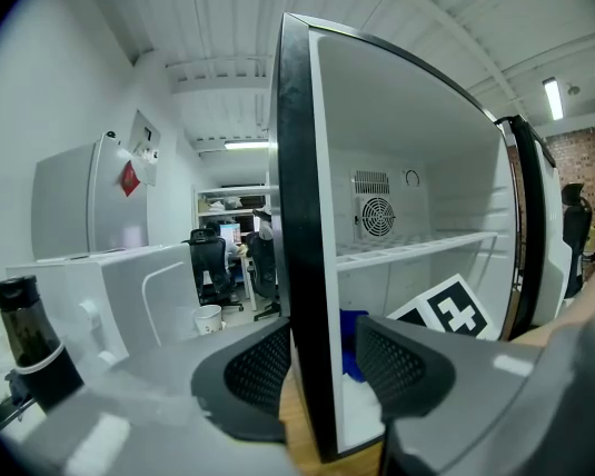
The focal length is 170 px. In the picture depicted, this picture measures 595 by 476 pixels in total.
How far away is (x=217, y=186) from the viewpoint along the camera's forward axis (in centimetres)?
359.1

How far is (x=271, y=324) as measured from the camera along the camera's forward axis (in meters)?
0.089

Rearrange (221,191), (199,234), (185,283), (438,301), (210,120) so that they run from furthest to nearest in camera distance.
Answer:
(221,191), (210,120), (199,234), (185,283), (438,301)

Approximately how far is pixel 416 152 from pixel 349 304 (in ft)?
1.201

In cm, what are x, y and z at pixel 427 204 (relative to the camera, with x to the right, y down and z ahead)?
(32.7, -8.6, 34.5)

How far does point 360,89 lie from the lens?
0.139 meters

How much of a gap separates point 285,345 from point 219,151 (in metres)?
4.034

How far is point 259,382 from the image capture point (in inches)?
2.66

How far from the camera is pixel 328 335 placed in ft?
0.303

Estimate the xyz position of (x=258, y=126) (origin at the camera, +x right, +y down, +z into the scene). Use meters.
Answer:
(-0.736, -1.958, 2.637)

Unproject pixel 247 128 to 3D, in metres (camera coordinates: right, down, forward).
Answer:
(-0.951, -1.955, 2.691)

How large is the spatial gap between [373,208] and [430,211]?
18.6cm

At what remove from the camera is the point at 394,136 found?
23.7cm

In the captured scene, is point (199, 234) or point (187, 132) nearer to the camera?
point (199, 234)

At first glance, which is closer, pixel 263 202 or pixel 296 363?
pixel 296 363

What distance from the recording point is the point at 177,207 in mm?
2186

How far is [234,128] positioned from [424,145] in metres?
3.299

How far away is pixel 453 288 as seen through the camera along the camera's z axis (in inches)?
4.43

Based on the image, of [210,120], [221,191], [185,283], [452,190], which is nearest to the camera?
[452,190]

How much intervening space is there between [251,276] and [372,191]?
1.925m

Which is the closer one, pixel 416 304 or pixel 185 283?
pixel 416 304

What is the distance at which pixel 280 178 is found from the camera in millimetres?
84

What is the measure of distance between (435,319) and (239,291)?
10.150 ft
